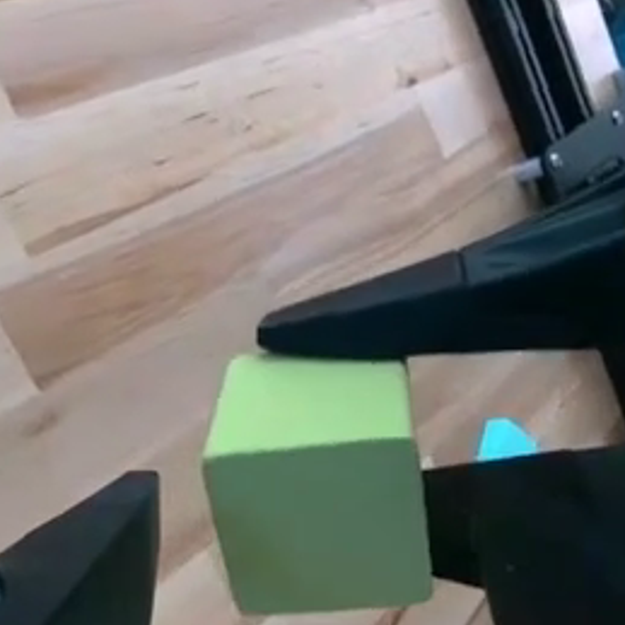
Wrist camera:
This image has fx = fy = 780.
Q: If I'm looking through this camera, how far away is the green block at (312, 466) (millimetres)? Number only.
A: 116
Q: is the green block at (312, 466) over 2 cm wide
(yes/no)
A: Yes.
